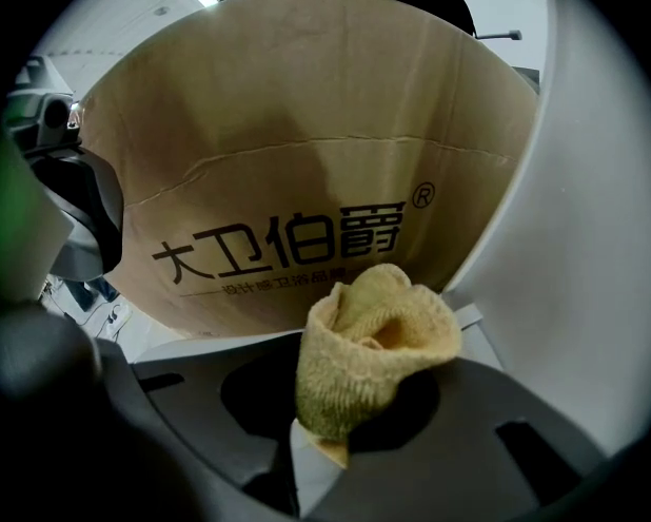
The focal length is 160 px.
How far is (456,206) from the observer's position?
0.173m

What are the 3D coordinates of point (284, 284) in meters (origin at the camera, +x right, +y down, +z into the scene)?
(-0.060, 0.034, 0.231)

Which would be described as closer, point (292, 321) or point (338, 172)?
point (338, 172)

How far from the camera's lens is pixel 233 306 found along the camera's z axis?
252 millimetres

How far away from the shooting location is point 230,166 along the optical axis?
0.113 meters

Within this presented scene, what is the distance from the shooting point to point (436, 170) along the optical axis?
13.7 cm

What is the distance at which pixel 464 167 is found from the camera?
0.133 metres

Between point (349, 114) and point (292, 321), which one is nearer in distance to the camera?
point (349, 114)

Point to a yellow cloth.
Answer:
(377, 348)

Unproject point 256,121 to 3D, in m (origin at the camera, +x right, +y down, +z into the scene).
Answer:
(-0.054, -0.105, 0.092)

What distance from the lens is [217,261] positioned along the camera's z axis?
182 mm

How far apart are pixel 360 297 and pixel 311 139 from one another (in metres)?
0.127

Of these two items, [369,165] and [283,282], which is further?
[283,282]

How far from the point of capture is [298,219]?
0.163m

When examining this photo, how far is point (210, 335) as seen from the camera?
12.76 inches

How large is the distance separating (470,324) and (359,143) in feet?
0.558

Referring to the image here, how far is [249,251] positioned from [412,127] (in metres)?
0.215

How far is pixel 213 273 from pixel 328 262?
160 millimetres
